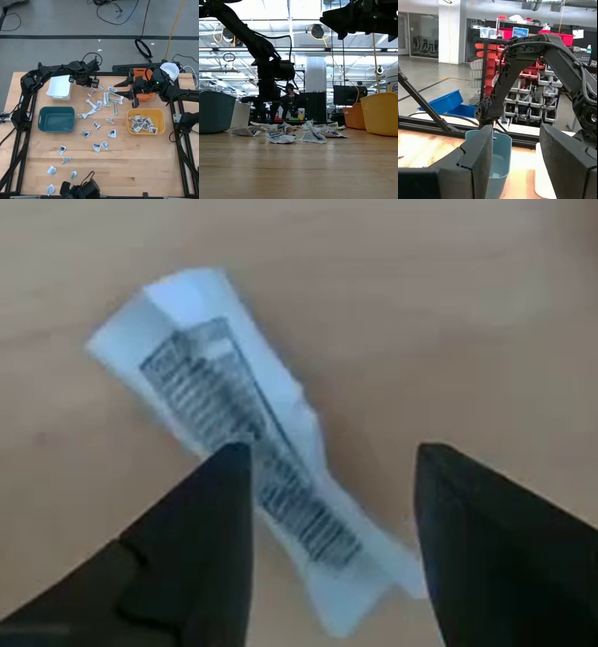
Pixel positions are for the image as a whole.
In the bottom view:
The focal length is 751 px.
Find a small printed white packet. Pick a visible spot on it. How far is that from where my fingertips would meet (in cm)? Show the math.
Where the fingertips would meet: at (329, 469), depth ≈ 11.0 cm
Small printed white packet: at (236, 428), depth ≈ 11.4 cm
Forward = object depth − fingertip depth = 11.4 − 11.0 = 0.4 cm
Right of the fingertips ≈ -1.4 cm
Down from the fingertips ≈ -0.5 cm
Total distance = √(forward² + right² + down²) = √(0.4² + (-1.4)² + (-0.5)²) = 1.5 cm
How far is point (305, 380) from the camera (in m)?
0.119
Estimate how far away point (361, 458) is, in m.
0.120
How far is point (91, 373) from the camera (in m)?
0.120
